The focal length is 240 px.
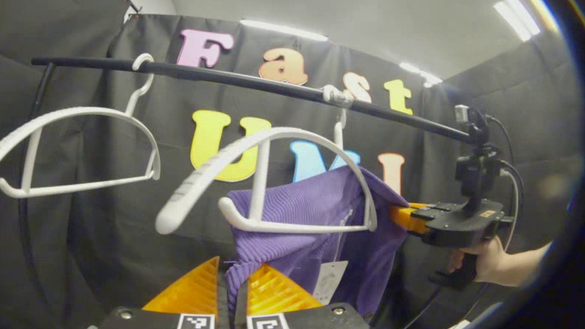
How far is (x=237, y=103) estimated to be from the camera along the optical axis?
0.940m

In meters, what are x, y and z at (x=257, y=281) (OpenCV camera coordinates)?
(-0.015, 0.075, 0.118)

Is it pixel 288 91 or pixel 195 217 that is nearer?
pixel 288 91

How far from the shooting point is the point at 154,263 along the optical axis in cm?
68.8

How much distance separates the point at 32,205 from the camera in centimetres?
40.6

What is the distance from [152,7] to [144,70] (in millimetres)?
2237

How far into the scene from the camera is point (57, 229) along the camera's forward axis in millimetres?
510

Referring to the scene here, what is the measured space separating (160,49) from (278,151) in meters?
0.786

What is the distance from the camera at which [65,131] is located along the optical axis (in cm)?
55.2

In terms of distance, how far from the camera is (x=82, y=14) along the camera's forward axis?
47.9cm

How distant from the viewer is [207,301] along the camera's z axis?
8.9 cm

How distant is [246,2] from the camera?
81.32 inches

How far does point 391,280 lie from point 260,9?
311.2cm

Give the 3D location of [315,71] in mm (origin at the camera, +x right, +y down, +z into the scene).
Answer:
(138, -518, 1097)

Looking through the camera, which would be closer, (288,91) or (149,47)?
(288,91)

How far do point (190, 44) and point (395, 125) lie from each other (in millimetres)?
1173

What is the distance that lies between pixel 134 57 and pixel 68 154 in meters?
0.594

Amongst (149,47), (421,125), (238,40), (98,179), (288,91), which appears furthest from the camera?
(238,40)

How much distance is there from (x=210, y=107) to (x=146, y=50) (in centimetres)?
48.4

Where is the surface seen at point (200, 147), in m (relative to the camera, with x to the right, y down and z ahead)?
(-0.349, -0.071, 0.845)

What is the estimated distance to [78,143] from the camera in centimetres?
62.8

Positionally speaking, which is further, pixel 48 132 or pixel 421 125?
pixel 48 132

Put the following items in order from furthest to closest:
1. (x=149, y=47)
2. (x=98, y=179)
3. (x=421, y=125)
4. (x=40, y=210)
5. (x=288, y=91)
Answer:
(x=149, y=47) → (x=98, y=179) → (x=40, y=210) → (x=421, y=125) → (x=288, y=91)
